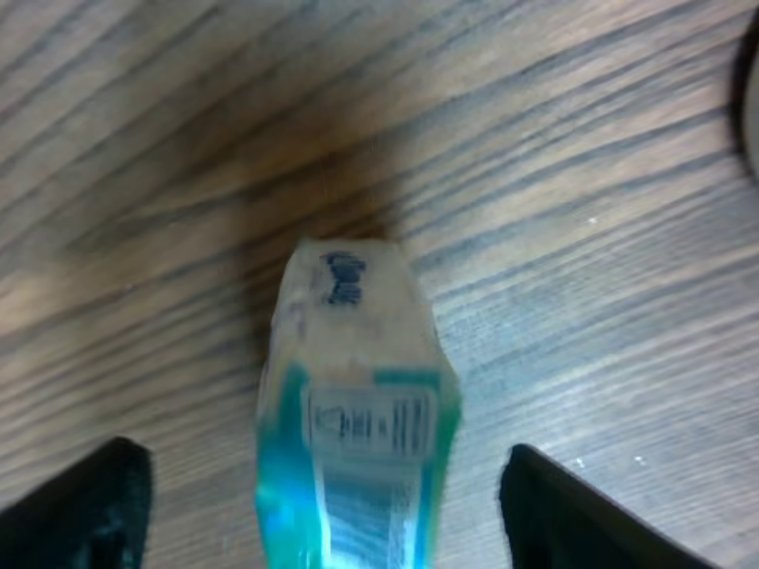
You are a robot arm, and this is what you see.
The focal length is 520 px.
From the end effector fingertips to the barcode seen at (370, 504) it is 0.8 in.
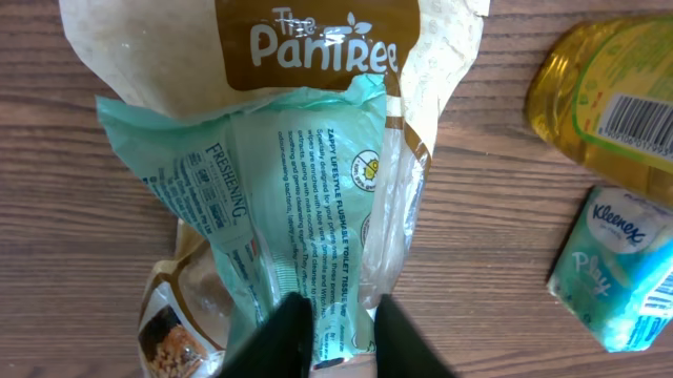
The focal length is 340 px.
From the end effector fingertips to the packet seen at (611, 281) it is 6.3 in.
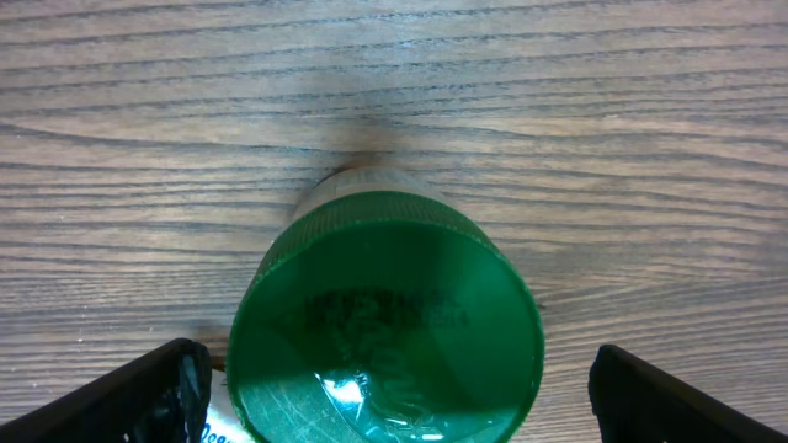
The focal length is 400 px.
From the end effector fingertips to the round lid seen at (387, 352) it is 0.7 in.
